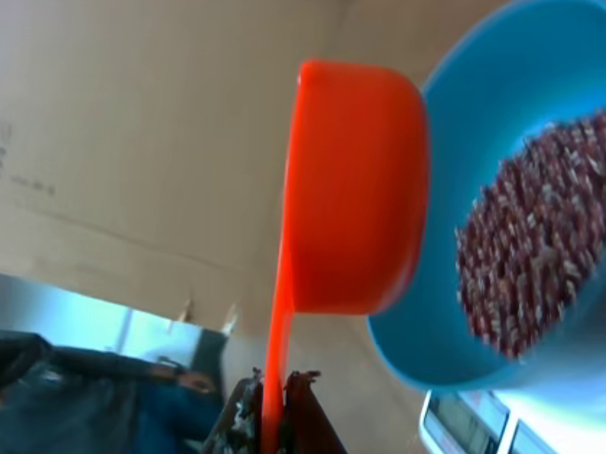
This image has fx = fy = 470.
Say the depth of pixel (x=68, y=191). That's 966mm.
Distance of pixel (x=506, y=185) from the lens? About 259mm from the camera.
Can you tell how far pixel (x=327, y=206) is from the camera? Around 87mm.
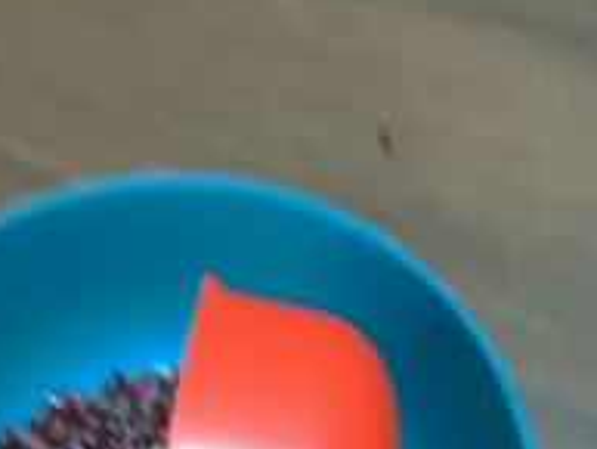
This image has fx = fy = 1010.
Say the depth of pixel (x=440, y=174). That's 392mm.
Distance of pixel (x=428, y=23) from the lens? About 443mm from the camera.
Can you tell how far pixel (x=351, y=416) is from the camera? Around 123mm.
